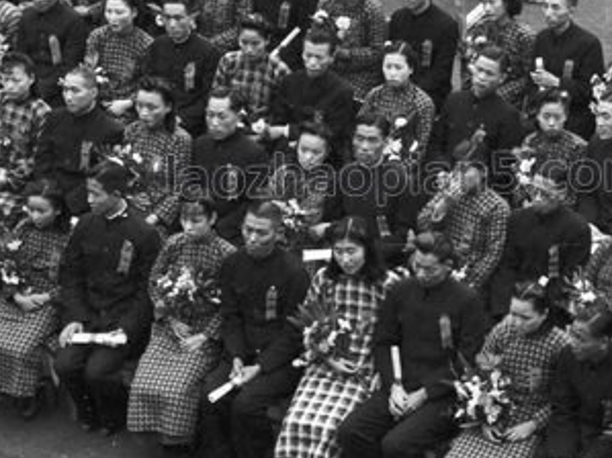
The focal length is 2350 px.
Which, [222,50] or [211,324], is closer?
[211,324]

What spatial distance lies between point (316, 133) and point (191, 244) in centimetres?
124

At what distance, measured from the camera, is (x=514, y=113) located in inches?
622

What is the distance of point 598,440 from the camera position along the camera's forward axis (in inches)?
521

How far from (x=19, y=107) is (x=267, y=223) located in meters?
3.05

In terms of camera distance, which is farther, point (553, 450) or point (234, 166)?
point (234, 166)

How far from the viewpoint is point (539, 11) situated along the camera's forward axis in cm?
1896

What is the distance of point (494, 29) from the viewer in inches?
652

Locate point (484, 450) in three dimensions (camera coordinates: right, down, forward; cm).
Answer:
(102, 127, 1345)

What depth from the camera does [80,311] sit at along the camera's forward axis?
15.0 meters

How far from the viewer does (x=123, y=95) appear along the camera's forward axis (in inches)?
679

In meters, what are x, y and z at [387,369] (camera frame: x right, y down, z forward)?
(0.49, 0.83, 14.02)

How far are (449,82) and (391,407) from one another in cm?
381

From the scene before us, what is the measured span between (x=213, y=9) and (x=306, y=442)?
4768 millimetres

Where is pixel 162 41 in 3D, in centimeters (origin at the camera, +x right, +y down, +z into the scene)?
(-103, -135, 1704)

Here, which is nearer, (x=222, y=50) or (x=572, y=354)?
(x=572, y=354)

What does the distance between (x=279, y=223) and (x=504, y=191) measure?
2015mm

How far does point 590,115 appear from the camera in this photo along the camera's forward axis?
16.4m

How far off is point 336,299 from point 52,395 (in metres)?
2.25

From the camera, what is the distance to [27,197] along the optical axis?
50.5 feet

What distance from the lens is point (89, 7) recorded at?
1818cm
